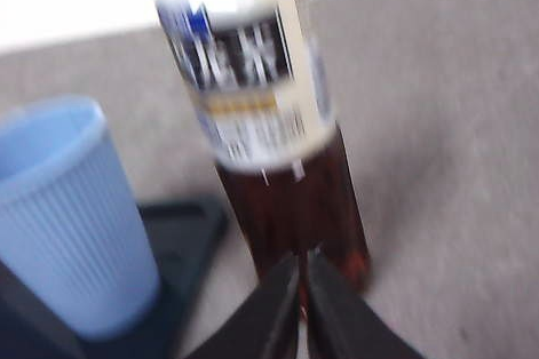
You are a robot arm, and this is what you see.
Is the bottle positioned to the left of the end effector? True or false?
True
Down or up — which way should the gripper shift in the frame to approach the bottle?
Up
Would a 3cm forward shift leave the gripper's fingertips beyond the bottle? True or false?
False
